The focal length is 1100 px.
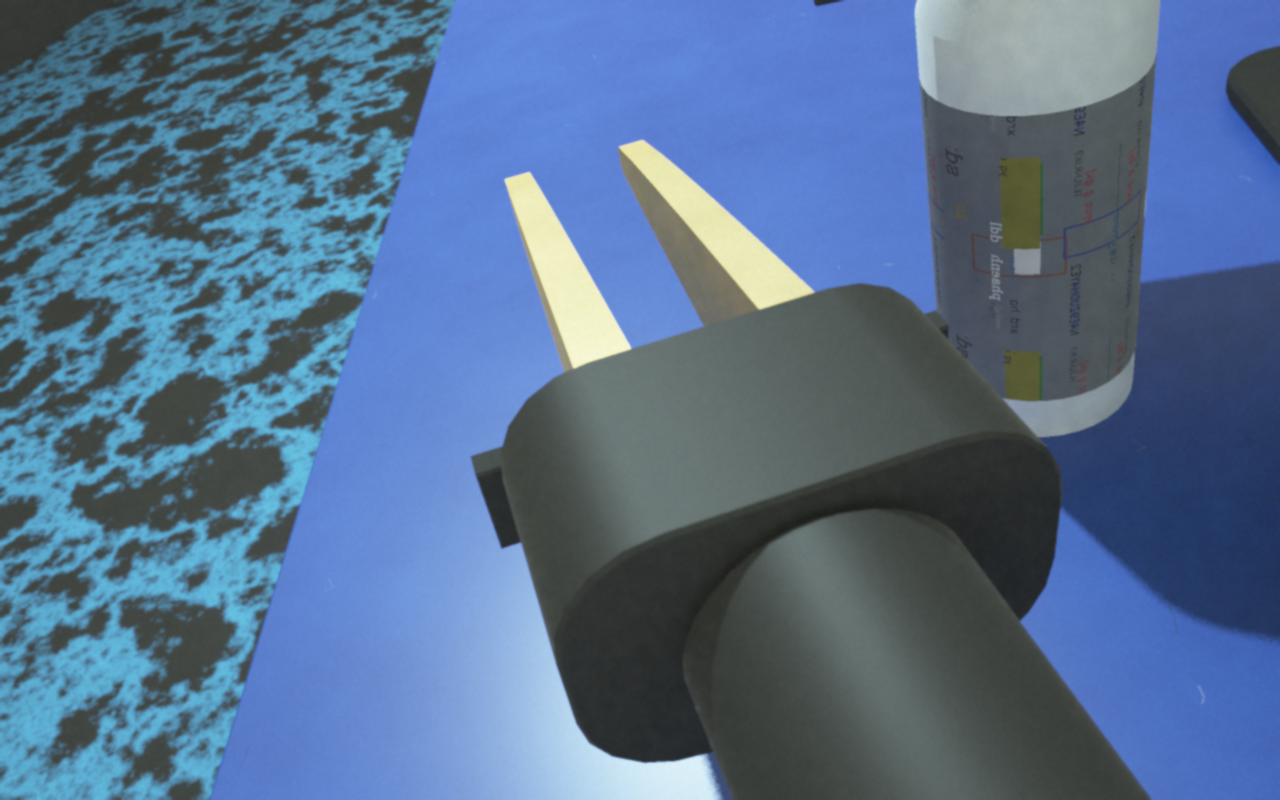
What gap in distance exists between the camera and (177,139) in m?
2.673

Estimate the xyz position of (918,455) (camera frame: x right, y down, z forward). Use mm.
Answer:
(39, 8, 152)

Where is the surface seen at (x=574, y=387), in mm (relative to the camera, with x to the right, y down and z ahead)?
(-10, -2, 176)

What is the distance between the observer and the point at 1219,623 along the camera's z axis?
28.0cm

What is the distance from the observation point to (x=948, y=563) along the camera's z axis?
14.6 cm

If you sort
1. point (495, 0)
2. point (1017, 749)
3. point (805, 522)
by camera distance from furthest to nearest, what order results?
1. point (495, 0)
2. point (805, 522)
3. point (1017, 749)

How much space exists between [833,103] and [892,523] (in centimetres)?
42.5

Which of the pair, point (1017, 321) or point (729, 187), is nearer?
point (1017, 321)

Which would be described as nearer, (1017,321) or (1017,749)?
(1017,749)

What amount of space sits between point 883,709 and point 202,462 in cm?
166.6

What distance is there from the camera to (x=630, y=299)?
45.1 centimetres

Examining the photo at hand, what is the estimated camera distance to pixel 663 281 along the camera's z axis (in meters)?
0.455

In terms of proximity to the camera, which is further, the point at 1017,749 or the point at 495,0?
the point at 495,0

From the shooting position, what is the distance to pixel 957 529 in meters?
0.164

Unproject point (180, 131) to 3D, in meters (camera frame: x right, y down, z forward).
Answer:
(-1.131, -0.661, 2.710)

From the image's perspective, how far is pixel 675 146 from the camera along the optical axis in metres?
0.542

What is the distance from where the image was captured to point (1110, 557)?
0.303 m

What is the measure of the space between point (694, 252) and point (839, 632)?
11.7 cm

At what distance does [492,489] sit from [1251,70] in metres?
0.412

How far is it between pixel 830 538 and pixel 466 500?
0.821 ft

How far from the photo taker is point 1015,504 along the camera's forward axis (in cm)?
16.4

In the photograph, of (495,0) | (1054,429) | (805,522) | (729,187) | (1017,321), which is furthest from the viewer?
(495,0)

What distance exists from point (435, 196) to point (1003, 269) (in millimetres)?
334
